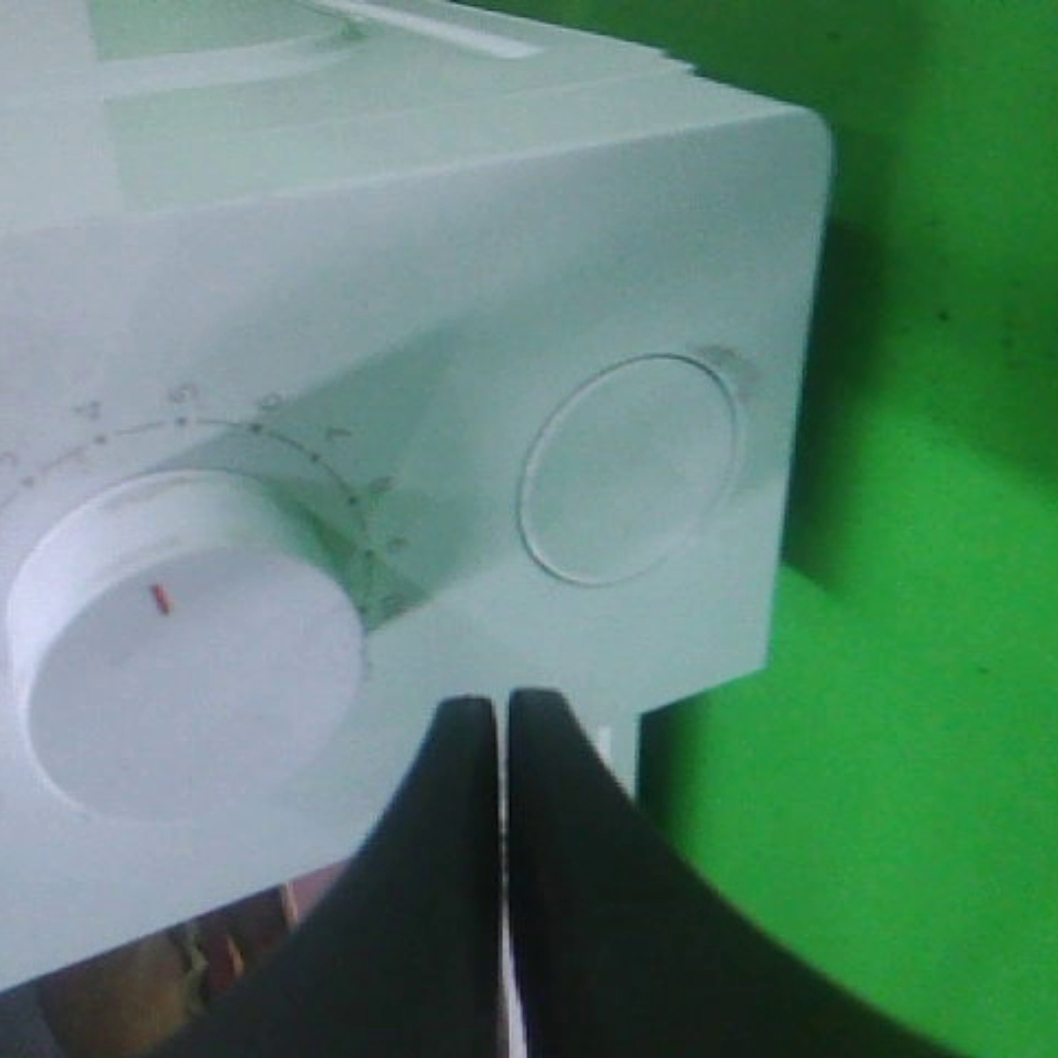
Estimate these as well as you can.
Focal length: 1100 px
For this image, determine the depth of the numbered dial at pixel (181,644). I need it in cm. 11.4 centimeters
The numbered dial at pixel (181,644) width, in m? 0.033 meters
